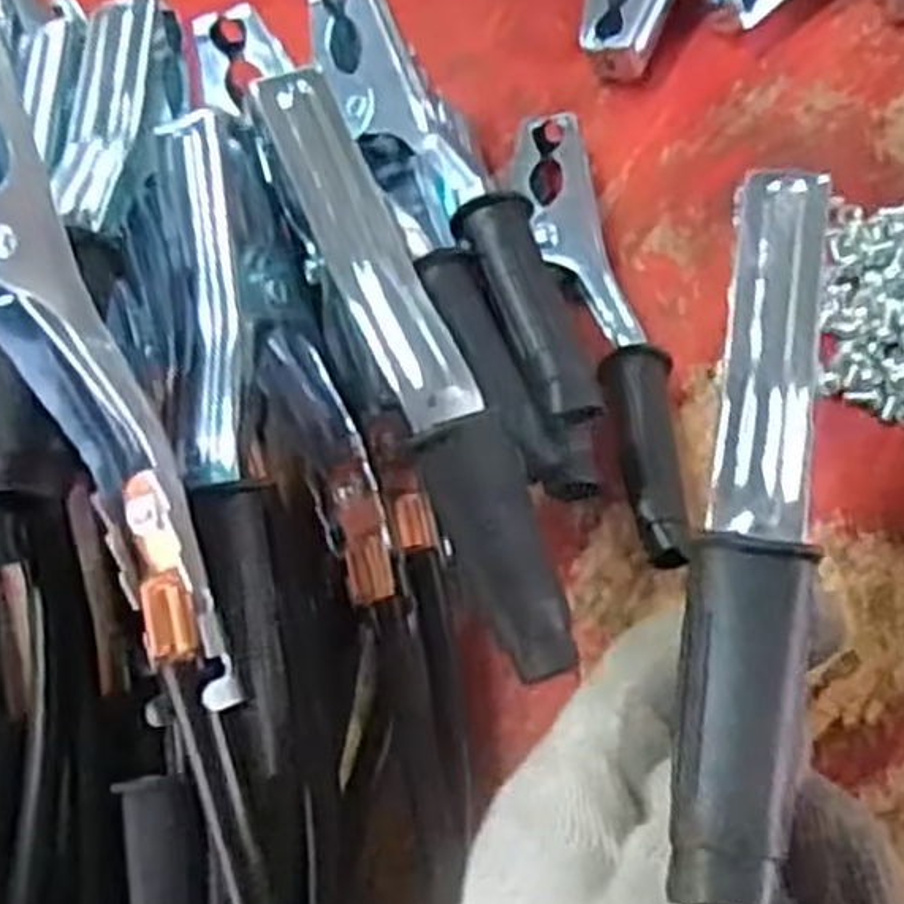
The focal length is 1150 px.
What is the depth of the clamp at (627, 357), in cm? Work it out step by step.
Edge pixels: (527, 119), (689, 552)
Actual size ≈ 14.0 cm
Size in pixels = √((689 − 527)² + (552 − 119)²) = 462 px
Distance from the camera = focal length × actual size / size in pixels = 1150 × 14.0 / 462 = 34.8 cm
